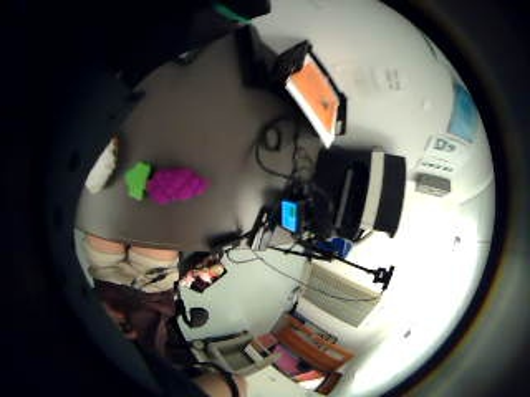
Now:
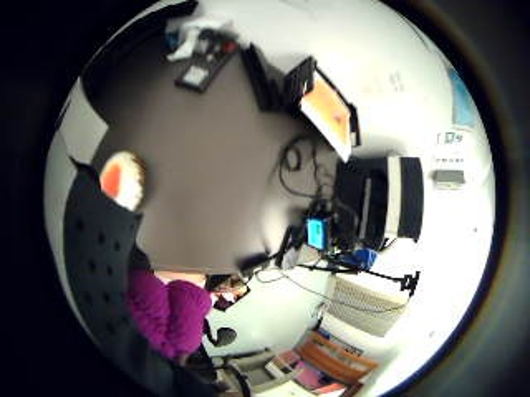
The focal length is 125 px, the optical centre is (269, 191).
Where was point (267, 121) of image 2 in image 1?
[250, 97]
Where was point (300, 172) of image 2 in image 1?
[279, 153]
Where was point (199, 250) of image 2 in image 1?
[169, 225]
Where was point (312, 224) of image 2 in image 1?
[286, 205]
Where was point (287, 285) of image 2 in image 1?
[262, 267]
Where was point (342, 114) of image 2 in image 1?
[330, 101]
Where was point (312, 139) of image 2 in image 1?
[295, 122]
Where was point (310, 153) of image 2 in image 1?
[292, 135]
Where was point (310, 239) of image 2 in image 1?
[284, 221]
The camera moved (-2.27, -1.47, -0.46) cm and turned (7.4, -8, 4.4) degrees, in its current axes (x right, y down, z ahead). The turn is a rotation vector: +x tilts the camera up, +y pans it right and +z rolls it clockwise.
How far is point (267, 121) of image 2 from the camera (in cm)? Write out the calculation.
Same point in image 1: (250, 97)
Lens distortion: too large to triangulate
Depth by eye: about 34.8 cm
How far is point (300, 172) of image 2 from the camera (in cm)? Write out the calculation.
Same point in image 1: (279, 153)
Lens distortion: small
Corrected for the turn = (279, 153) rotated by (-7.4, 8, -4.4) degrees = (294, 168)
Parallax in x = 294 - 300 = -6 px, too small to triangulate
Depth by eye: about 42.6 cm
